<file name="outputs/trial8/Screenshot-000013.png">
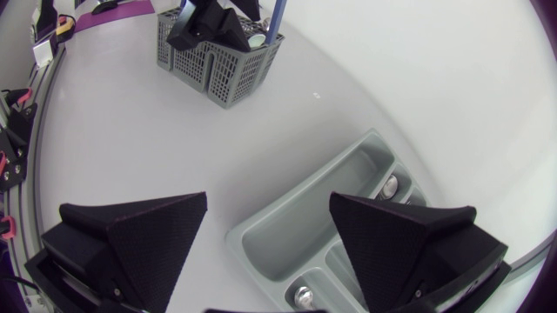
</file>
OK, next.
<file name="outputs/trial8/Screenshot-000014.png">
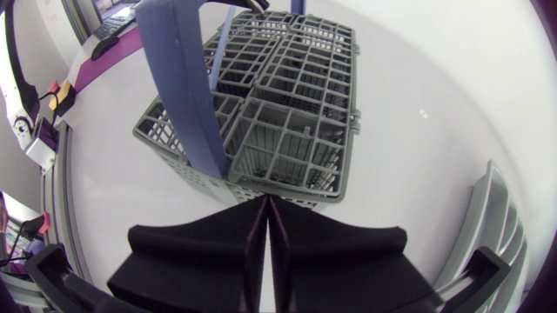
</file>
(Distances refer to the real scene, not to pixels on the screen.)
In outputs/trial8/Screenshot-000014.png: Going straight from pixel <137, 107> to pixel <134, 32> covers 44.6 cm.
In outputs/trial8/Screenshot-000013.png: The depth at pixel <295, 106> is 42.0 cm.
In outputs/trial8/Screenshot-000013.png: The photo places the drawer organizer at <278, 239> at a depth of 24.1 cm.
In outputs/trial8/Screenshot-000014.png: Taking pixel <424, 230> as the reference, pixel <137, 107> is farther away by 10.8 cm.
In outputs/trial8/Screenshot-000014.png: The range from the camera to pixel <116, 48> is 43.9 cm.
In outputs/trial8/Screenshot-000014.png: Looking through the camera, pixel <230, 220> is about 6.4 cm away.
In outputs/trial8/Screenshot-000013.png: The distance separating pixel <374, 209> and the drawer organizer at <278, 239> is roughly 20.7 cm.
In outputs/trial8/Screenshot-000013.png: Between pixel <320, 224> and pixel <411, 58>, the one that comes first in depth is pixel <320, 224>.
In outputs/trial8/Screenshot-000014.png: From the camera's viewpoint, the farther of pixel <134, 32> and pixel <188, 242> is pixel <134, 32>.
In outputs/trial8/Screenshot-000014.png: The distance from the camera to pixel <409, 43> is 43.2 cm.
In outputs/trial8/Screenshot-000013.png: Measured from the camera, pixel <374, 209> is 6.1 cm away.
